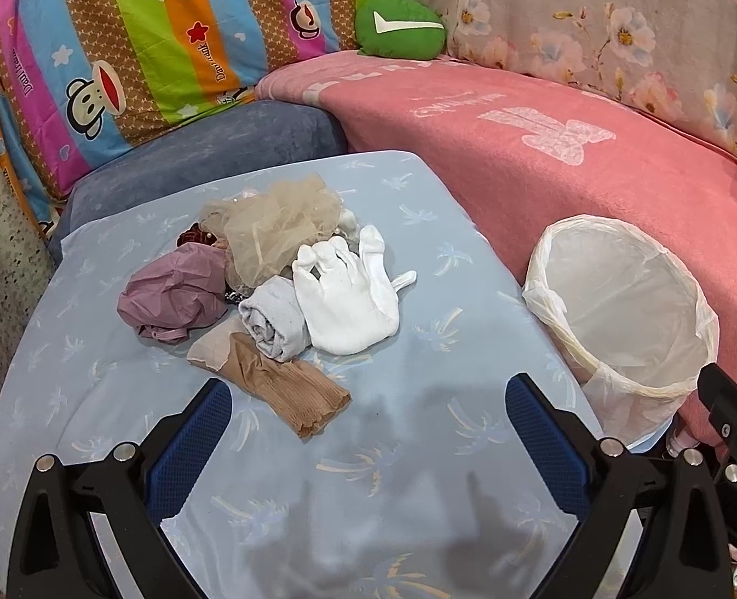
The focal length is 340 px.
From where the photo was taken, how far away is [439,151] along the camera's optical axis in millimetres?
532

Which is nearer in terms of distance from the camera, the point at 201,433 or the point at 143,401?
the point at 201,433

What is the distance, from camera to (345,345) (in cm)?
25.6

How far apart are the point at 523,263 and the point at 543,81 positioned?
2.396 ft

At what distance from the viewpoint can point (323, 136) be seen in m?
0.778

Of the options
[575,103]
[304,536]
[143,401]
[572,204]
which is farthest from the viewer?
[575,103]

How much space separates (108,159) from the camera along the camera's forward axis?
2.323 ft

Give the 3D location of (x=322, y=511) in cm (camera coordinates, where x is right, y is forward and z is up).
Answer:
(-3.0, 18.7, -13.8)

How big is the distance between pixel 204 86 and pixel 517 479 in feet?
3.759

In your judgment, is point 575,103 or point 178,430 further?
point 575,103

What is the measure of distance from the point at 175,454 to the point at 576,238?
0.438m

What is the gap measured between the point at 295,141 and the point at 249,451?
0.724 metres

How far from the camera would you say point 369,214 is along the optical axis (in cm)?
40.2

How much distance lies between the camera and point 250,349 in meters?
0.255

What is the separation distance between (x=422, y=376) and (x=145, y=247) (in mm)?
410

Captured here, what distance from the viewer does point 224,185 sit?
49.5cm

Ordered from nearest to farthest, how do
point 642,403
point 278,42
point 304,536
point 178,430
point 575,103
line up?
1. point 178,430
2. point 304,536
3. point 642,403
4. point 575,103
5. point 278,42

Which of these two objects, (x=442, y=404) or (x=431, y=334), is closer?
(x=442, y=404)

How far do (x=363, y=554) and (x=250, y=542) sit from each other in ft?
0.241

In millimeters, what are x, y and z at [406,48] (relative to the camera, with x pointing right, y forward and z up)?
(141, 987, 922)

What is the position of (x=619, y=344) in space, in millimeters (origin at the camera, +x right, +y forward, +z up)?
(376, 400, -73)

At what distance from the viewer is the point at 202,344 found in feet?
0.855

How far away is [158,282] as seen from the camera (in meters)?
0.242
